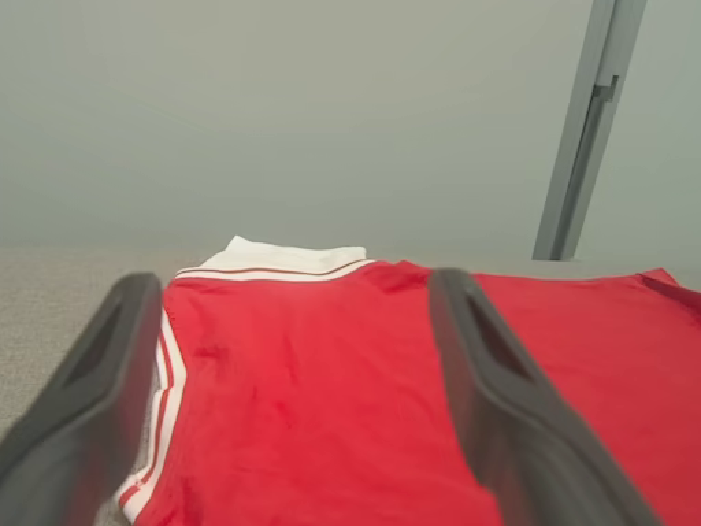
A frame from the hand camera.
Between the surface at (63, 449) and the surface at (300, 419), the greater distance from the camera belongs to the surface at (300, 419).
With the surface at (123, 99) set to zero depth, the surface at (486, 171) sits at 13 centimetres.
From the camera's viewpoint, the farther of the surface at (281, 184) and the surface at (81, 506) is the surface at (281, 184).
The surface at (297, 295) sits 47 centimetres from the camera.
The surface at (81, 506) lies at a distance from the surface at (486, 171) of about 87 centimetres.
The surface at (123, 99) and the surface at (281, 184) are 22 centimetres apart.
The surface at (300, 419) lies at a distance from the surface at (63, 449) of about 27 centimetres.
